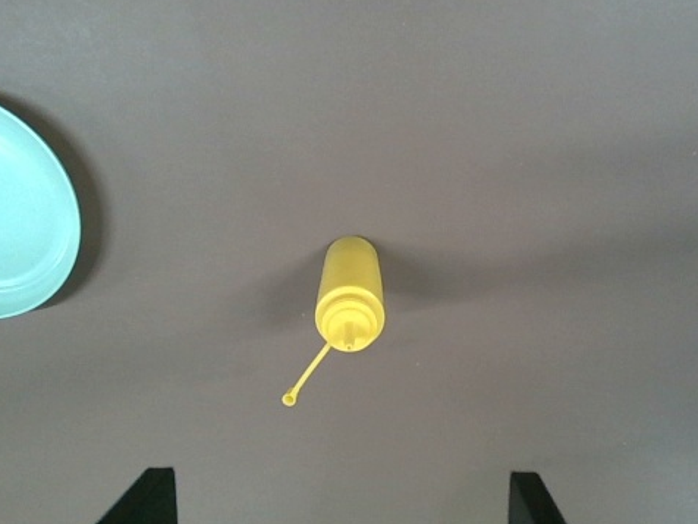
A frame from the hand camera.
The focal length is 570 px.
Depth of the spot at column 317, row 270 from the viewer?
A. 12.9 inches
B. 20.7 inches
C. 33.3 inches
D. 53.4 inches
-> B
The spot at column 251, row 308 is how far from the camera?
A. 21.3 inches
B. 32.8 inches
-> A
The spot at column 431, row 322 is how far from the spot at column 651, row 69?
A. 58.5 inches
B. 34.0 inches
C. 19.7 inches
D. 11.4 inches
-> D
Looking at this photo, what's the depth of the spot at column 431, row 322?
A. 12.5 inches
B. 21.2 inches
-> B
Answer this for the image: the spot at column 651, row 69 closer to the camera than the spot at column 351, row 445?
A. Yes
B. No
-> A
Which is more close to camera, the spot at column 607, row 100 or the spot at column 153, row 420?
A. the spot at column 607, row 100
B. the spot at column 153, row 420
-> A
